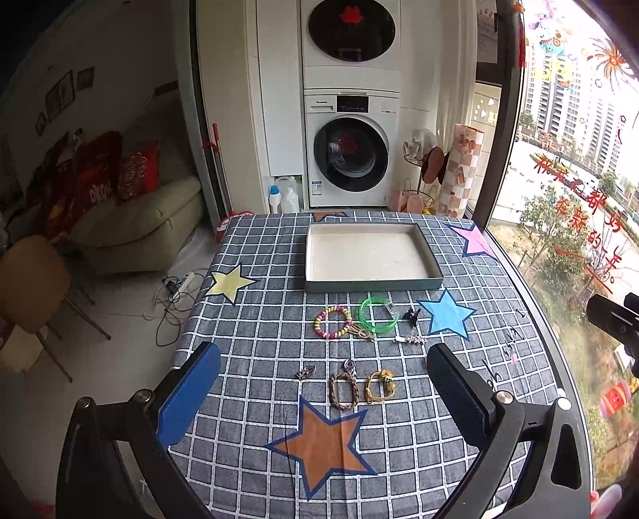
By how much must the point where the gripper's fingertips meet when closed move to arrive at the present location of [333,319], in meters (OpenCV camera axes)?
(0.022, 0.053, 0.325)

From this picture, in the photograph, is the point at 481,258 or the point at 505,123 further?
the point at 505,123

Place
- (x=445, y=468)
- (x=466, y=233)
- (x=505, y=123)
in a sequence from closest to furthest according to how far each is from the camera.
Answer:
(x=445, y=468)
(x=466, y=233)
(x=505, y=123)

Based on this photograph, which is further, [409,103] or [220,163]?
[409,103]

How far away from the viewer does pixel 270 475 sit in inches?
10.12

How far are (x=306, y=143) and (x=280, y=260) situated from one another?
3.899 feet

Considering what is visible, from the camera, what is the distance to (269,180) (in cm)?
155.8

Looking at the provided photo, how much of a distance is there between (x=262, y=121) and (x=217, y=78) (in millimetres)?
469

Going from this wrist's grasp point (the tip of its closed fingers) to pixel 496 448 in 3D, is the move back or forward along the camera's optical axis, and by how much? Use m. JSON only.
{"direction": "back", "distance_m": 0.086}

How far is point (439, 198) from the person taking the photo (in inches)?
50.25

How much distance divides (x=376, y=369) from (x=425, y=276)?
25.4 centimetres

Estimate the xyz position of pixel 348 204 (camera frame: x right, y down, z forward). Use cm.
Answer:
(19.5, -50.6, 176.3)

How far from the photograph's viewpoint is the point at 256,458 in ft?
0.904

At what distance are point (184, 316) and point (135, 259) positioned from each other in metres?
0.469

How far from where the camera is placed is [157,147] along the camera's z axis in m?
1.263

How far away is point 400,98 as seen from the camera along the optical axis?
4.177ft

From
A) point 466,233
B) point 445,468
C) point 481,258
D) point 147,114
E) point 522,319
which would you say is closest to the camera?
point 445,468

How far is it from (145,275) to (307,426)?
1.557 meters

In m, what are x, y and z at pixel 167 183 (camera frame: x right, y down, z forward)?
(-1.013, -0.586, 1.306)

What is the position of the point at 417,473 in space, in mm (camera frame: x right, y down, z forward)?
(139, 290, 248)

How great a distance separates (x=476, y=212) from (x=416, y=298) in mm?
1226

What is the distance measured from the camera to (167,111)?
1.203m

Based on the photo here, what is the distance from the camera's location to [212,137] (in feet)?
3.567

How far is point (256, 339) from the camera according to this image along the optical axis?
427mm

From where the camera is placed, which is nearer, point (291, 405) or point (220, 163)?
point (291, 405)

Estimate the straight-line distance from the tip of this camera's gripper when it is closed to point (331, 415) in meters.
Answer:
0.267

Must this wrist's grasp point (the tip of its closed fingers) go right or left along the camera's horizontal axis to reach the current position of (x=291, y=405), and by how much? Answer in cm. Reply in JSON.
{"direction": "left", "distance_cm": 4.7}
